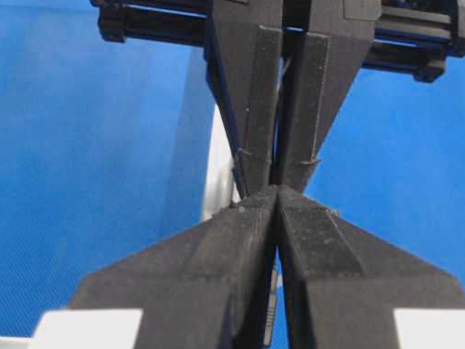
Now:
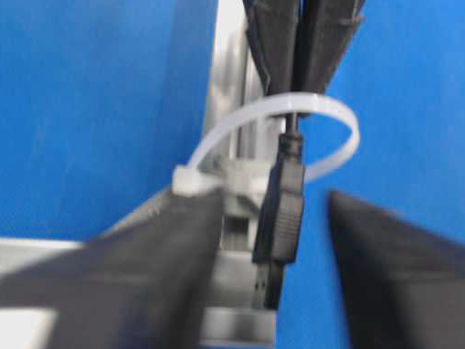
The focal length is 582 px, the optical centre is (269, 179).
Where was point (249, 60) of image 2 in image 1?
[235, 191]
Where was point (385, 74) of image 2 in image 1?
[347, 200]
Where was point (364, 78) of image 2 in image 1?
[329, 204]
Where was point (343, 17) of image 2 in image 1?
[304, 159]
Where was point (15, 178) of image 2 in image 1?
[36, 290]
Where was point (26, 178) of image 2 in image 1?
[45, 290]
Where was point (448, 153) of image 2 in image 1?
hidden
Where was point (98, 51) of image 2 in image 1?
[109, 184]
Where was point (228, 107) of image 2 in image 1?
hidden
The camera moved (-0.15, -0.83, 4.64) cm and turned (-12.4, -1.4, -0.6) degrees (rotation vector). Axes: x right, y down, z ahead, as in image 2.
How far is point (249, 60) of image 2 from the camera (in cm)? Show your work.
Match in image 1: (235, 191)
Lens distortion: small
With the camera's turn undone = (235, 191) rotated by (12.4, 1.4, 0.6) degrees = (249, 63)
Parallax in y = 63 - 60 = 3 px, too small to triangulate
Estimated depth ≈ 22.1 cm
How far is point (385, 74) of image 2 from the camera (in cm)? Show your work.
Match in image 1: (347, 200)
Lens distortion: small
With the camera's turn undone = (347, 200) rotated by (12.4, 1.4, 0.6) degrees = (363, 74)
Parallax in x = 363 - 385 = -22 px
Pixels from centre = 363 - 269 = 94 px
Depth = (focal length × move right - pixels from centre × move ahead) / parallax = (582 × (-0.15) - 94 × 4.64) / (-22) = (-87.3 - 436.16) / (-22) = -523.46 / (-22) = 23.8 cm
